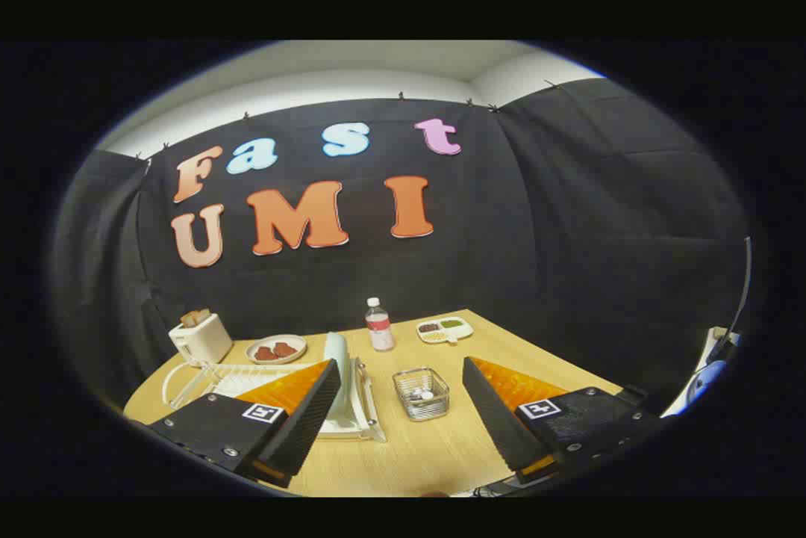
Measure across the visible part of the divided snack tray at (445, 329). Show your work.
Actual size ≈ 17.0 cm
Opposite edges: (417, 330), (473, 330)
Size in pixels = 473 - 417 = 56 px
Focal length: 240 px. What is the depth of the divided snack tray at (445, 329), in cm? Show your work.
Distance = focal length * actual size / size in pixels = 240 * 17.0 / 56 = 72.9 cm
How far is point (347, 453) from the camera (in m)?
0.278
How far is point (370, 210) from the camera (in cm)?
79.0
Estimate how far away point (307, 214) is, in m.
0.759
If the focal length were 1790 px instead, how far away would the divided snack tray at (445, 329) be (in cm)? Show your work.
Distance = focal length * actual size / size in pixels = 1790 * 17.0 / 56 = 543.4 cm
